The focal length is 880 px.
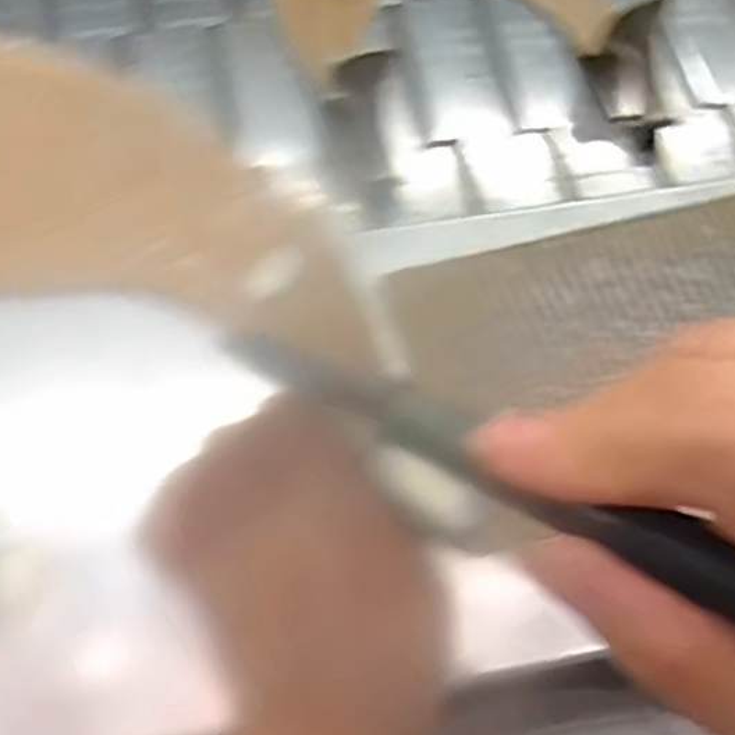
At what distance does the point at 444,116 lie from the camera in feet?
1.984

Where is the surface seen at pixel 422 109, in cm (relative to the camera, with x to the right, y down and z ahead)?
(3.7, -17.7, 60.5)

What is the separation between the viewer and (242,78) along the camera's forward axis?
59.9 cm

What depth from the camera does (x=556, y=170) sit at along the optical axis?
0.582 metres

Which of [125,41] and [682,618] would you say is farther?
[125,41]

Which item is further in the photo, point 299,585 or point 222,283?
point 299,585

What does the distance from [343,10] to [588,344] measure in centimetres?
31.1

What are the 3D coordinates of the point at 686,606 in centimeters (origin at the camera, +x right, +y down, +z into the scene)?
(5.3, 4.0, 14.9)

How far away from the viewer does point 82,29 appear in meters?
0.611

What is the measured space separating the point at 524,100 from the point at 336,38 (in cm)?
13.8

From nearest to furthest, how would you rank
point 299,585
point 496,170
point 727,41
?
point 299,585
point 496,170
point 727,41

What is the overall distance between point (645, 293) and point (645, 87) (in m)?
0.178

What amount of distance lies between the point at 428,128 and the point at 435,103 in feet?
0.070

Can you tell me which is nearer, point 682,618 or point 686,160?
point 682,618

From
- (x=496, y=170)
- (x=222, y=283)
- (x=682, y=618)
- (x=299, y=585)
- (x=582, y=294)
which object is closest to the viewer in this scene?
(x=682, y=618)

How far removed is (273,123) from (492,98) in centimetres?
15.3

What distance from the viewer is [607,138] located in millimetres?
615

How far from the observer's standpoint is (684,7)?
65.9cm

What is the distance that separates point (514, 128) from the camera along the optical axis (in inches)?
24.04

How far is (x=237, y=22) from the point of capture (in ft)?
2.033

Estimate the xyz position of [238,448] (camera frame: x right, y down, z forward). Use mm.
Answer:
(-36, 23, 244)

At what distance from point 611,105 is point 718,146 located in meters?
0.076

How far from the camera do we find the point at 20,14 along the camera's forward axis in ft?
1.995
